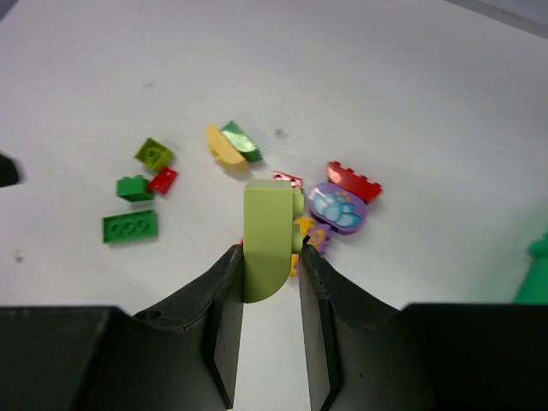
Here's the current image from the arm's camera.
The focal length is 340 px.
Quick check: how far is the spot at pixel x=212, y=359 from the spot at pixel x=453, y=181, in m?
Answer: 0.364 m
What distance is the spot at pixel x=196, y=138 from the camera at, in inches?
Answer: 16.4 in
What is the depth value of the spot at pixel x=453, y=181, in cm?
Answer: 36.2 cm
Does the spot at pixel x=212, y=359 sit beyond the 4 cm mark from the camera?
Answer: yes
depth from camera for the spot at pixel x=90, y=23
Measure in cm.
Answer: 48.3 cm
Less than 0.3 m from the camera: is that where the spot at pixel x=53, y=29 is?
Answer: no
